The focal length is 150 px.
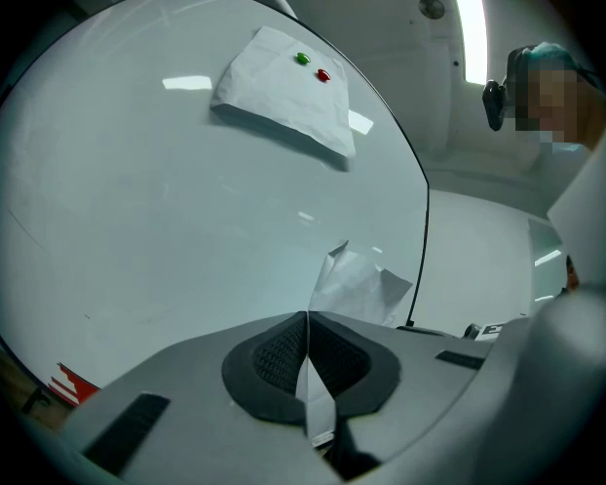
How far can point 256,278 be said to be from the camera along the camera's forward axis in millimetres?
137

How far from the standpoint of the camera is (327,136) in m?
0.176

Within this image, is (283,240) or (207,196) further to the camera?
(283,240)

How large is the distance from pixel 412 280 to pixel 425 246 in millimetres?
161

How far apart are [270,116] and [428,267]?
1.444 metres

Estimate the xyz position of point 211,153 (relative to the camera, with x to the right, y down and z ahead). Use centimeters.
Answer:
(-8.5, -8.2, 11.2)

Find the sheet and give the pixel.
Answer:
[361,284]

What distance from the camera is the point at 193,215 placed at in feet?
0.349

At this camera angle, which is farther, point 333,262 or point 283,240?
point 333,262

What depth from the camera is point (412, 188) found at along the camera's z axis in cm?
37.6

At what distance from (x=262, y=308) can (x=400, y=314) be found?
0.384m

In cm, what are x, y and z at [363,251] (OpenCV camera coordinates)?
(9.8, 1.4, 22.7)

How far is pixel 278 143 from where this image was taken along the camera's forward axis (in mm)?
147

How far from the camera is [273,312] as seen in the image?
0.478ft

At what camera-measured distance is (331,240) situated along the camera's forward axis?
0.189m

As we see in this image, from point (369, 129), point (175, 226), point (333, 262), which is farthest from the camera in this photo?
point (369, 129)

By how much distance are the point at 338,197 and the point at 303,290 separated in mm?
132

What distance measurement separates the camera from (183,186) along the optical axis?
3.96 inches
